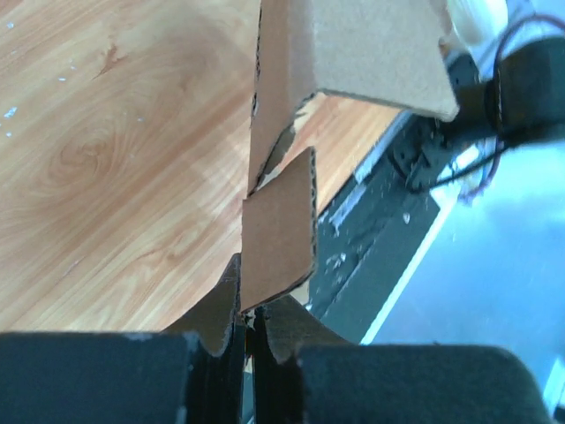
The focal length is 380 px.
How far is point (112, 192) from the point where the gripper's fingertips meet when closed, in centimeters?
14.9

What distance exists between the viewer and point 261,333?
0.077 meters

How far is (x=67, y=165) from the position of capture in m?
0.236

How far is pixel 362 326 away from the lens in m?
0.371

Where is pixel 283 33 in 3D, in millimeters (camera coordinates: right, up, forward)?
(0, 30, 64)

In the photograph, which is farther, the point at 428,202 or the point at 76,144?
the point at 428,202

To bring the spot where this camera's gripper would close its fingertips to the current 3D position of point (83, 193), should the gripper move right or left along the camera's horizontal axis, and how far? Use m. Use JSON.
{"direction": "left", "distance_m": 0.118}

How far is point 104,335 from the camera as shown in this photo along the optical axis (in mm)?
32

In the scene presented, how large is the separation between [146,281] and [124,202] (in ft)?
0.188

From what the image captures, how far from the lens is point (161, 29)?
27.6 centimetres

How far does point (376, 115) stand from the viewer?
1.316 ft

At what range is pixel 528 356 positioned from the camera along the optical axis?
55.7 cm

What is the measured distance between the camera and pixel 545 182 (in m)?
0.601

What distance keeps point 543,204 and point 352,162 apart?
388mm

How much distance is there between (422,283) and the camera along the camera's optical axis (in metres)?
0.428

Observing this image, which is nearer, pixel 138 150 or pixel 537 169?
pixel 138 150

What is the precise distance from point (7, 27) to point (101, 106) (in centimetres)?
6.8

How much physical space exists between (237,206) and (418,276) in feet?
0.757

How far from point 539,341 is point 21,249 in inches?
25.99

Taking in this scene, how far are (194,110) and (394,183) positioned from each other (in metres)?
0.224

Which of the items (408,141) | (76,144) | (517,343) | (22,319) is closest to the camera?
(22,319)

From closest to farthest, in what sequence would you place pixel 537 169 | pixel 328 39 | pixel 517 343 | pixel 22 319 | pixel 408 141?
pixel 328 39, pixel 22 319, pixel 408 141, pixel 517 343, pixel 537 169

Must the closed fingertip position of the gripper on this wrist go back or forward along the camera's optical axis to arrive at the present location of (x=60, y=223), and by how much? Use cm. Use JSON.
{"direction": "forward", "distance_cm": 8.4}

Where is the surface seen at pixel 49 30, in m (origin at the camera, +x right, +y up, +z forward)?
(-0.150, 0.117, 0.233)

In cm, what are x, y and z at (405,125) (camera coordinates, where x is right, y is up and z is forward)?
(13.0, 9.2, 41.8)

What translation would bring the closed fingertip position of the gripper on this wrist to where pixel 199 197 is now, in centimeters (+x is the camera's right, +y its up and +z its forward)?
(-5.1, 3.0, 13.9)

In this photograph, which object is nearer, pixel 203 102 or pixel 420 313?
pixel 203 102
